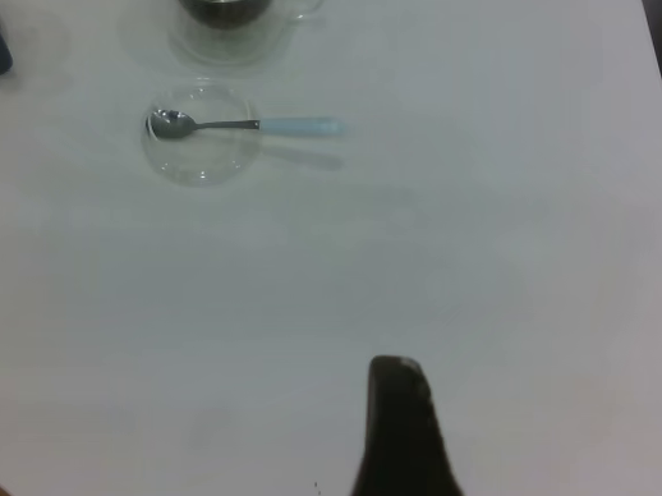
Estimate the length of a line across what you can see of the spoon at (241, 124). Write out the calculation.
Actual span ≈ 14.3 cm
Opposite edges: (146, 124), (341, 124)
Span in pixels = 341 − 146 = 195 px
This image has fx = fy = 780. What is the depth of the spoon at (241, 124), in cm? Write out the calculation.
Depth = focal length × actual span / span in pixels = 780 × 14.3 / 195 = 57.2 cm
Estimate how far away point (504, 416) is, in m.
0.461
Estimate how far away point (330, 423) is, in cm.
46.0
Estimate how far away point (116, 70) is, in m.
0.599
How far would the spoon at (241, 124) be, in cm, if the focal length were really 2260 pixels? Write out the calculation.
Depth = focal length × actual span / span in pixels = 2260 × 14.3 / 195 = 165.7 cm
